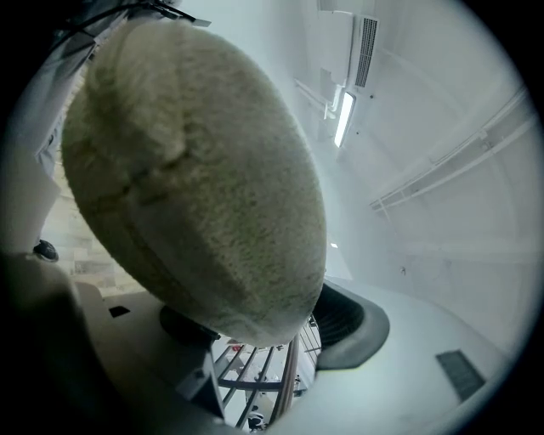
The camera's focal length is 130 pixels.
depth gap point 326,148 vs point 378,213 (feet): 2.5
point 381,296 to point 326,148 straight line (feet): 16.4
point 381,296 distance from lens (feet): 9.0
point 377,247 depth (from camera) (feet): 9.9
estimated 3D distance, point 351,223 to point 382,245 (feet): 3.8
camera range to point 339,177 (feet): 12.0
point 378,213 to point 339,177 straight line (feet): 5.3
